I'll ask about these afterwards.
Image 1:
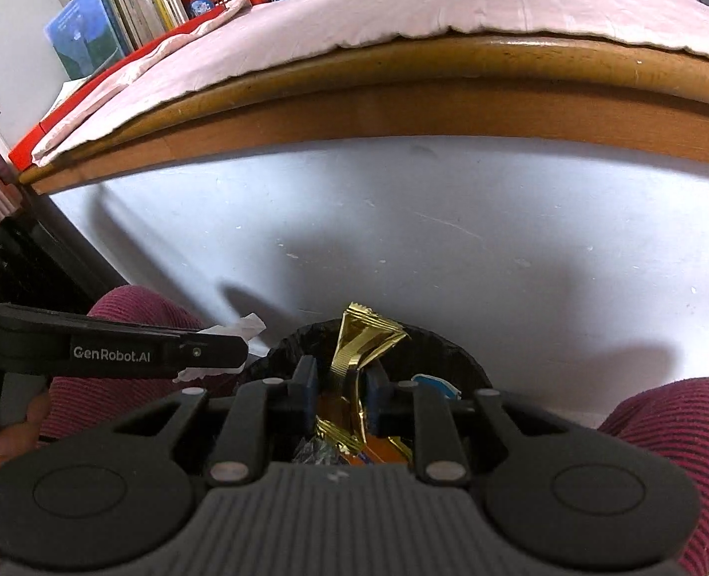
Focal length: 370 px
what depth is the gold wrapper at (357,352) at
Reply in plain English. Its depth is about 14.2 centimeters.
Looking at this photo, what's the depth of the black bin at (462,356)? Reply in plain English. Its depth is about 32.8 centimeters.
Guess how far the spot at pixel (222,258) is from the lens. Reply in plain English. 50.4 centimeters.
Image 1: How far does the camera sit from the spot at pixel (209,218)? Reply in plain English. About 43.0 centimeters from the camera.
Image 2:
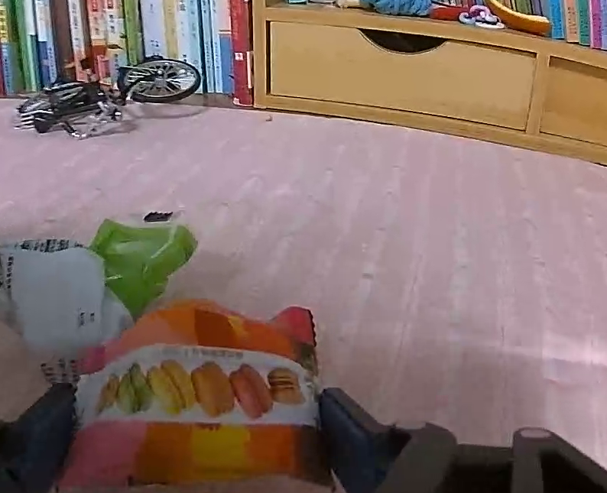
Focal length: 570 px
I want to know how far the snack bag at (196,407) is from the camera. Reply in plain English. 11.3 centimeters, roughly.
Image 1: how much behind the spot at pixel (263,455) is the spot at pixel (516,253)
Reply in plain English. I'd say 23.1 centimeters.
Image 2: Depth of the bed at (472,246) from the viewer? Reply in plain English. Somewhere near 29.9 centimeters.
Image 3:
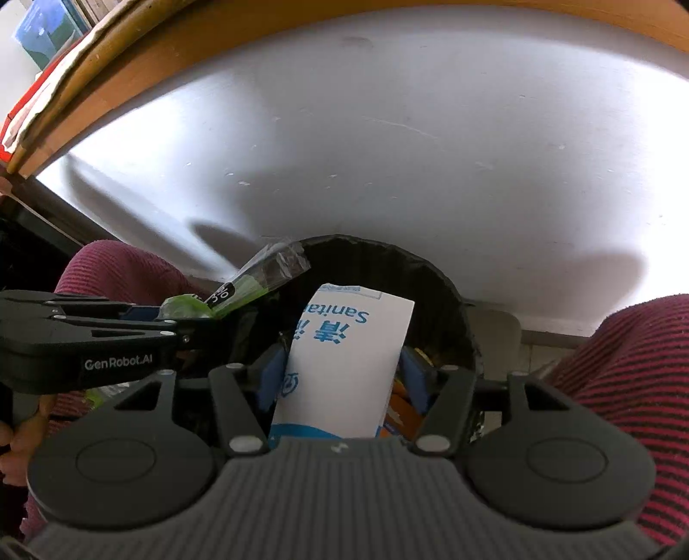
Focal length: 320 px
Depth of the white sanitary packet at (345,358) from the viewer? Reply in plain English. I'd say 13.7 centimeters.
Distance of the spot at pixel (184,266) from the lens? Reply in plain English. It's roughly 76.1 centimeters from the lens.
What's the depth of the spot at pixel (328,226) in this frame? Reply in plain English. 38.3 centimeters or so.
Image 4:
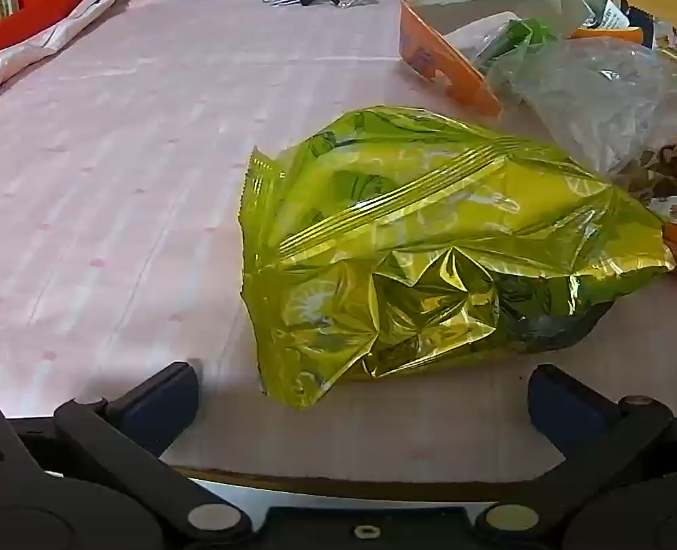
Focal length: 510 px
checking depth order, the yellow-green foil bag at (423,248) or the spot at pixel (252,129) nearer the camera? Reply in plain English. The closer one is the yellow-green foil bag at (423,248).
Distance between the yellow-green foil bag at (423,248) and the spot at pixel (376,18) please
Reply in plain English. About 38.5 centimeters apart.
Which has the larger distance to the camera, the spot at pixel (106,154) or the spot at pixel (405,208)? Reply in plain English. Probably the spot at pixel (106,154).
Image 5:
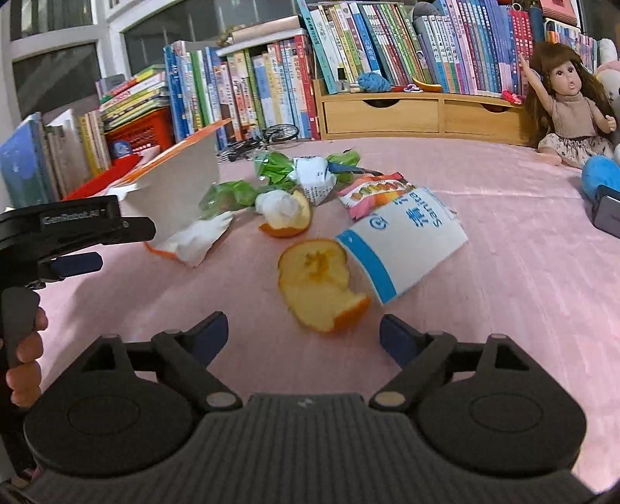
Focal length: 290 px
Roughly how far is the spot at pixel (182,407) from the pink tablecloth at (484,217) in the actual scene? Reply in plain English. That's roughly 28.1 centimeters.
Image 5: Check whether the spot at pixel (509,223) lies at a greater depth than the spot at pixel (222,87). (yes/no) no
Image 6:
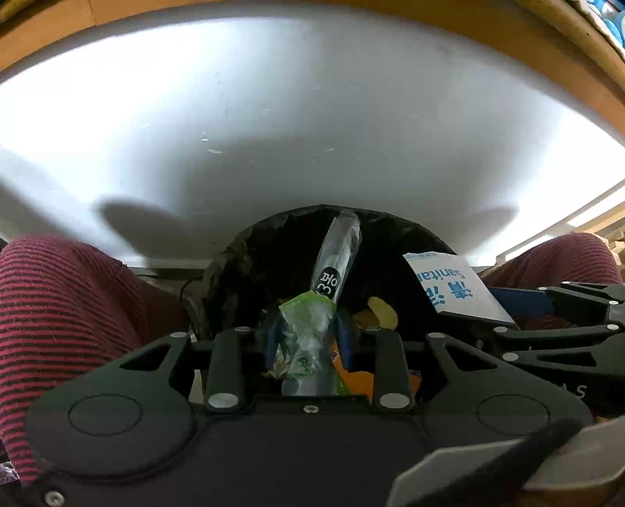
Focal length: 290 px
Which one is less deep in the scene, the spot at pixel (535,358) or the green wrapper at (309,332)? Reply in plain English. The spot at pixel (535,358) is nearer the lens.
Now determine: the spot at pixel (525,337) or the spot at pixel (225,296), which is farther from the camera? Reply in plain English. The spot at pixel (225,296) is further away.
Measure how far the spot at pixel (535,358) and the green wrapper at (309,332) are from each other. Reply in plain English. That's roughly 10.5 centimeters.
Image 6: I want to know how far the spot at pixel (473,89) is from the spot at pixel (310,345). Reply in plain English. Around 23.4 centimeters, point to point.
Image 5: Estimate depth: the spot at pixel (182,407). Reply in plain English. Roughly 5.0 centimeters.
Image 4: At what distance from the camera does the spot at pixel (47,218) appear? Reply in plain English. 22.4 centimeters or so.
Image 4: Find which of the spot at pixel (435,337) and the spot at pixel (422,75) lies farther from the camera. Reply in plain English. The spot at pixel (422,75) is further away.
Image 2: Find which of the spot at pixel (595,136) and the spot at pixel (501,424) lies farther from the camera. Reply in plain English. The spot at pixel (595,136) lies farther out.
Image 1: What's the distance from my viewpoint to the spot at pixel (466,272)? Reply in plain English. I'd estimate 33.7 centimeters.
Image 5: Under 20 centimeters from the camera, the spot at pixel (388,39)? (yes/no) no
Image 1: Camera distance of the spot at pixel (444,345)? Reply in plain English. 34.3 centimeters from the camera.
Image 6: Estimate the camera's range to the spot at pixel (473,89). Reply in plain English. 19.2 centimeters from the camera.
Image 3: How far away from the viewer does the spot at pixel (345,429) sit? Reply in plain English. Close to 11.9 centimeters.
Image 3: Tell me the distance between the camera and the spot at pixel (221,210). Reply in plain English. 41.9 centimeters, roughly.
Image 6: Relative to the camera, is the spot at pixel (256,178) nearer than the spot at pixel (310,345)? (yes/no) no
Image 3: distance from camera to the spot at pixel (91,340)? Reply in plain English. 9.3 centimeters or so.
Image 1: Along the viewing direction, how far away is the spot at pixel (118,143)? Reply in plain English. It's 31.0 centimeters away.
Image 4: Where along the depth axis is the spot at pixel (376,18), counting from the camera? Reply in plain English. Maybe 44.8 centimeters.
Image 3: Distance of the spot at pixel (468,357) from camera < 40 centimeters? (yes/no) yes
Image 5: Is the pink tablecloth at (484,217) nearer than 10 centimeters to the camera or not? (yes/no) no
